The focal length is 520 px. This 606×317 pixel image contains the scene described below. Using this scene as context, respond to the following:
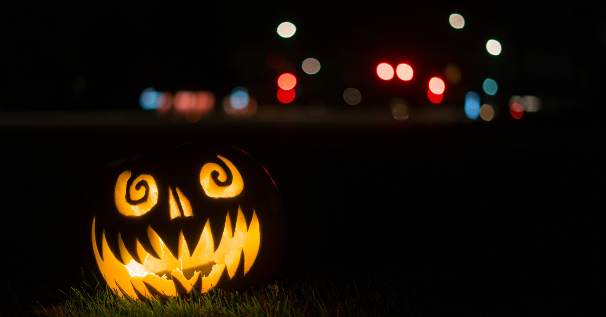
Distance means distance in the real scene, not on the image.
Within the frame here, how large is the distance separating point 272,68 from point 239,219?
124 ft

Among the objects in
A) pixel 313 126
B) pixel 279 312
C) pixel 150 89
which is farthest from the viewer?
pixel 150 89

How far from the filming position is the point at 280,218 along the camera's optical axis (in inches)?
106

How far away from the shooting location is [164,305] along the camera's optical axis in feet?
7.97

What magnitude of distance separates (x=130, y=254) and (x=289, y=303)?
791 mm

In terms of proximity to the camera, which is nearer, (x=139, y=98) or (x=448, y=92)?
(x=448, y=92)

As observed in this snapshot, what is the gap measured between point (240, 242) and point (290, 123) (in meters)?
16.8

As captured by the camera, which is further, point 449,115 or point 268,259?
point 449,115

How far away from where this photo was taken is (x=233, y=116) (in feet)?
90.3

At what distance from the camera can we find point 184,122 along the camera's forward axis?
67.5ft

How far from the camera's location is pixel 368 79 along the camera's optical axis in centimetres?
3061

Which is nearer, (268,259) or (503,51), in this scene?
(268,259)

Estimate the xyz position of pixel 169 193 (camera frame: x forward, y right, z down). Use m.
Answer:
(2.46, -0.64, 0.17)

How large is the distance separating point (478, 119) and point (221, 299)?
1959cm

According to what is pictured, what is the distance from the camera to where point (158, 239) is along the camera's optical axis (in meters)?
2.43

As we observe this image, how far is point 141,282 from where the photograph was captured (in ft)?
8.13

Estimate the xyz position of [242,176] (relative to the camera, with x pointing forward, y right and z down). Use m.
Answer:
(2.61, -0.31, 0.09)

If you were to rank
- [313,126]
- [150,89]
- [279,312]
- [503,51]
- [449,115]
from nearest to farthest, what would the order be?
[279,312] < [313,126] < [503,51] < [449,115] < [150,89]

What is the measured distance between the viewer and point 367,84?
32.6 m

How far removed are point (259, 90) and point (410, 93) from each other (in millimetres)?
20056

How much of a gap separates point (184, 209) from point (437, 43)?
19.1 metres

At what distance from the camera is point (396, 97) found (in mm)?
23859

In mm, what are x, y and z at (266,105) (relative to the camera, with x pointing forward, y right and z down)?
(40781, -2859, -4179)
